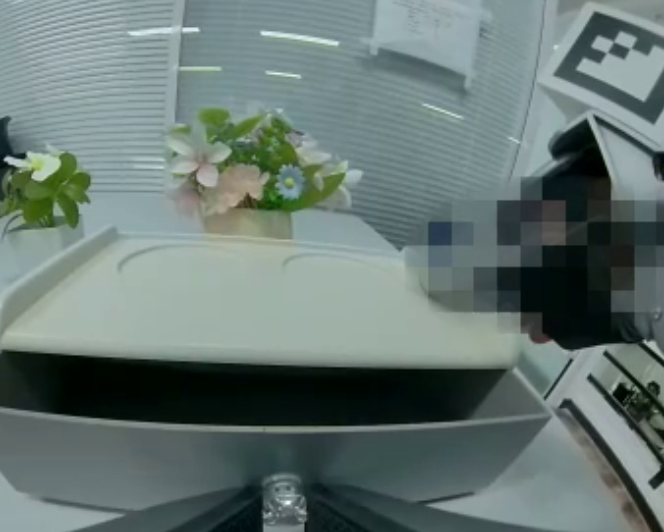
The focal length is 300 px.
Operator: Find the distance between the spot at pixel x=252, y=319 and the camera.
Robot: 121 mm
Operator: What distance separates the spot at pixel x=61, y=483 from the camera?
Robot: 73 mm
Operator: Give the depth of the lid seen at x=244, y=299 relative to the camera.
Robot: 136 mm
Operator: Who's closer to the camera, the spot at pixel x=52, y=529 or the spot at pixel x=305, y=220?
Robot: the spot at pixel x=52, y=529
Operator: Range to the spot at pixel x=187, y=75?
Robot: 761 mm
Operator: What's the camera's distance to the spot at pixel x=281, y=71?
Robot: 813 mm
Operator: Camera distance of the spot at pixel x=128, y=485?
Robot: 80 mm
